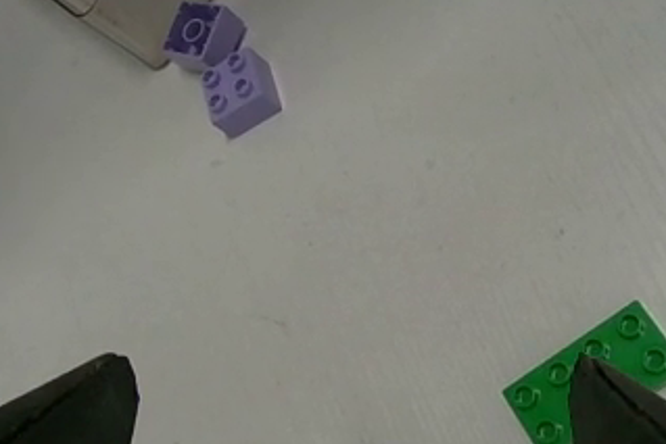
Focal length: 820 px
**Question:** Give me the width of the light purple brick at 241,84, please.
**Answer:** ~36 millimeters.

**Question:** How far into the scene is the light purple brick at 241,84, counting from the camera?
**Answer:** ~408 millimeters.

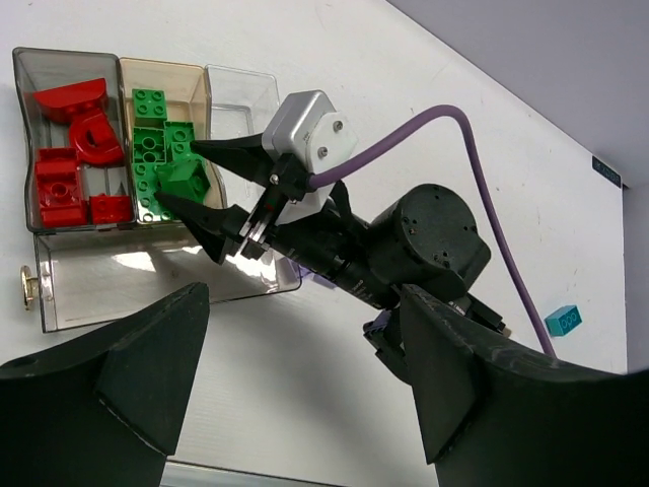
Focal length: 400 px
**Question:** Give me the width of the green brick at 149,107, please.
**Answer:** ~30 millimeters.

**Question:** How far into the scene is the green brick at 149,107, counting from the camera?
**Answer:** ~410 millimeters.

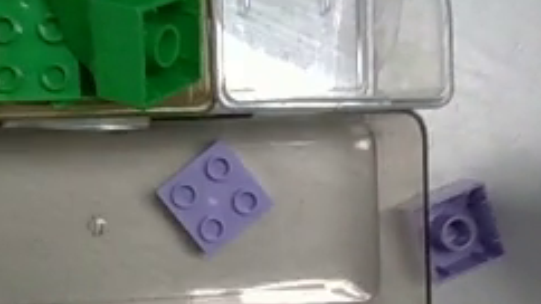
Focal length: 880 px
**Question:** How far into the scene is the light purple brick at 213,195, counting from the camera?
**Answer:** ~324 millimeters.

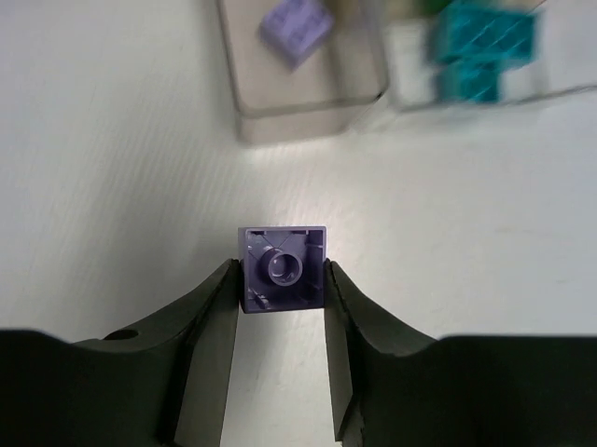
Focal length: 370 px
**Question:** How far into the scene is the light purple brick at 283,258, counting from the camera?
**Answer:** ~138 millimeters.

